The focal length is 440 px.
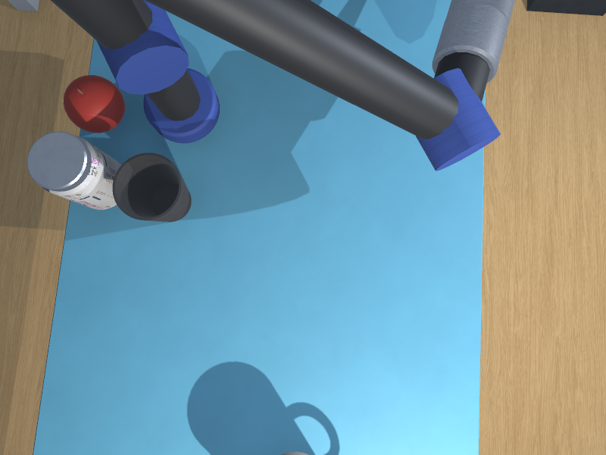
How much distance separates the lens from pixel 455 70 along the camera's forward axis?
1.528ft

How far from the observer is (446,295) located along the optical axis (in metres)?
0.600

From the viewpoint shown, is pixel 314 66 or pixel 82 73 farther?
pixel 82 73

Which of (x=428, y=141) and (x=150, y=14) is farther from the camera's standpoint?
(x=428, y=141)

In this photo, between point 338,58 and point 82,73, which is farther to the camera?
point 82,73

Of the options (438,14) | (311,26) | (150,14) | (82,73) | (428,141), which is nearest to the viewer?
(311,26)

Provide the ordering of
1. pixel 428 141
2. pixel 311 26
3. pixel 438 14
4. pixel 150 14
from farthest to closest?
pixel 438 14 > pixel 428 141 > pixel 150 14 > pixel 311 26

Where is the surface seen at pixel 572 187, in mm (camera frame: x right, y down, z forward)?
(948, -140, 1554)

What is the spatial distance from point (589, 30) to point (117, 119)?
1.769m

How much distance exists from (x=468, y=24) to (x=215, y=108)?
331 millimetres

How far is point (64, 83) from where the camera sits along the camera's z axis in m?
1.610

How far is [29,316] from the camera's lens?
1497 millimetres

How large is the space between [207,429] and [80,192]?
33.9 centimetres

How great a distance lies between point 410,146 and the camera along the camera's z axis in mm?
628

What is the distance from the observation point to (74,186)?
1.665 feet

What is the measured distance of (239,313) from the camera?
59.7 centimetres

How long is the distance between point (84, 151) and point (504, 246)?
1.400m

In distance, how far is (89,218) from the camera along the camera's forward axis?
2.018 ft

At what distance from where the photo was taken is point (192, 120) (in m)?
0.598

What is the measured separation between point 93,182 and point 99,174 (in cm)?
1.2

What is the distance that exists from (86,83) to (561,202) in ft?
5.049

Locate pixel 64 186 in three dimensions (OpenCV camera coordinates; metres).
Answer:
(-0.269, -0.046, 0.498)

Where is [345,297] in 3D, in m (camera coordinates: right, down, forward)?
(0.057, 0.095, 0.600)
